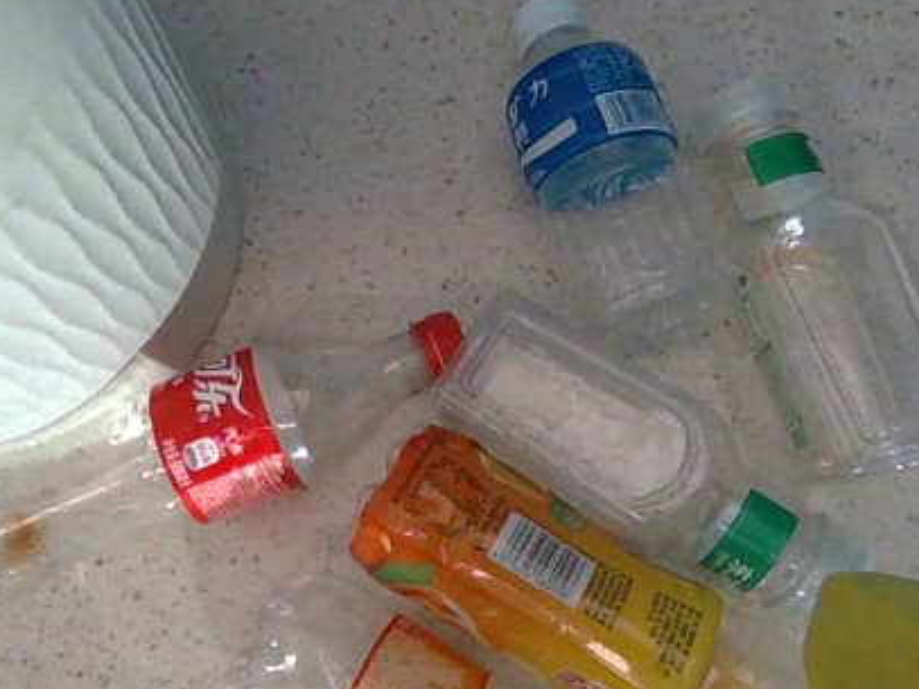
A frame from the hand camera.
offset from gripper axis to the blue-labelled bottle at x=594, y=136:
Right by 9 centimeters; down by 3 centimeters.
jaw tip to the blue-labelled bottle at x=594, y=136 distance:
29 centimeters.
